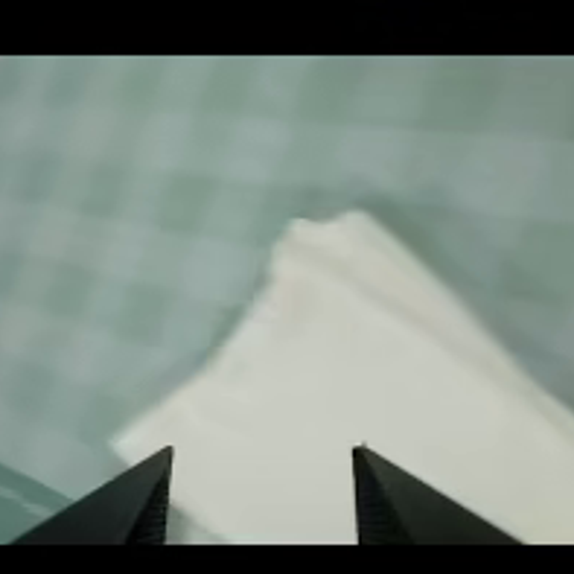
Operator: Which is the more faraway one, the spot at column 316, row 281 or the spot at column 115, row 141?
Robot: Seen from the camera, of the spot at column 316, row 281 and the spot at column 115, row 141 the further one is the spot at column 115, row 141.
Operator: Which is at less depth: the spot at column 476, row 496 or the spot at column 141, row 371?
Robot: Of the spot at column 476, row 496 and the spot at column 141, row 371, the lower depth value goes to the spot at column 476, row 496.
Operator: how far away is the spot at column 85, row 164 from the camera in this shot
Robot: Relative to the camera, the spot at column 85, row 164 sits at a depth of 48.2 cm.
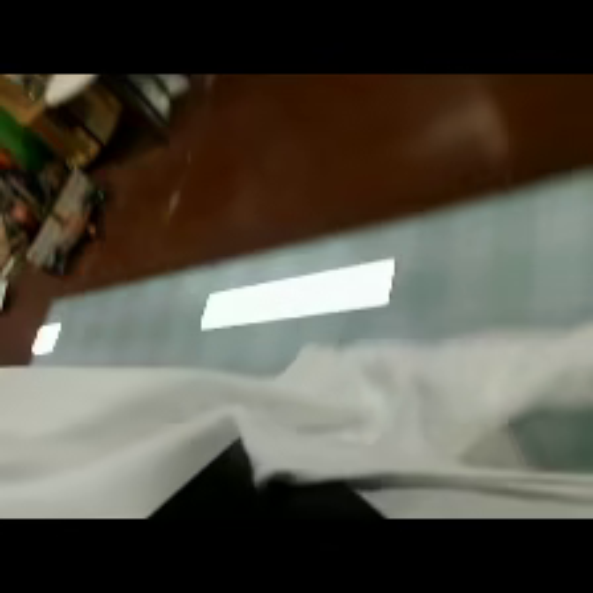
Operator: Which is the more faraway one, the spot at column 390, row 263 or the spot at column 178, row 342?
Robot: Seen from the camera, of the spot at column 390, row 263 and the spot at column 178, row 342 the further one is the spot at column 178, row 342.
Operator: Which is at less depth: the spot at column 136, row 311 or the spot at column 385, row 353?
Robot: Of the spot at column 136, row 311 and the spot at column 385, row 353, the lower depth value goes to the spot at column 385, row 353.
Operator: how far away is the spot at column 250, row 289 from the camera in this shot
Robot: Relative to the camera, the spot at column 250, row 289 sits at a depth of 69.7 cm.
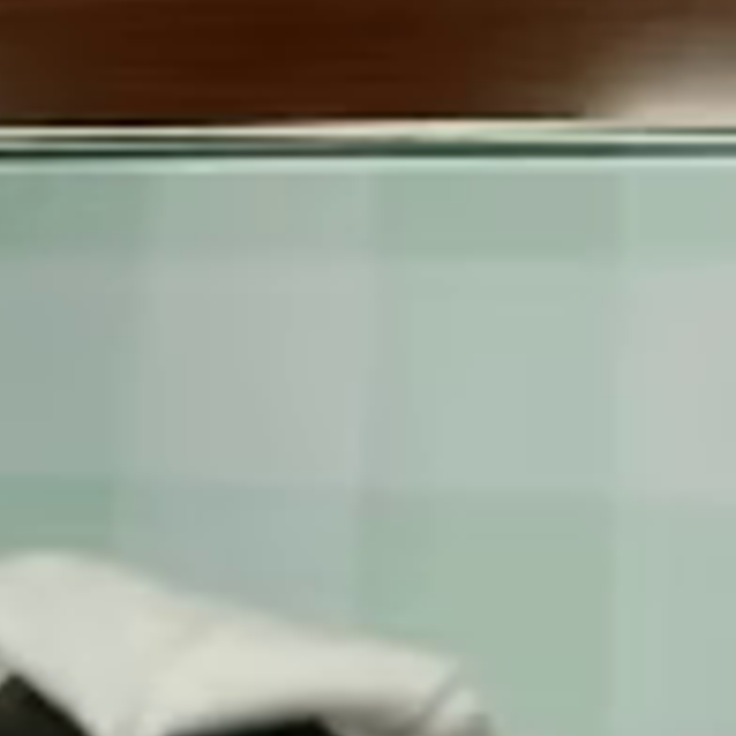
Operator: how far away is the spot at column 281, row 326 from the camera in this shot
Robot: Relative to the camera, the spot at column 281, row 326 sits at a depth of 28.7 cm.
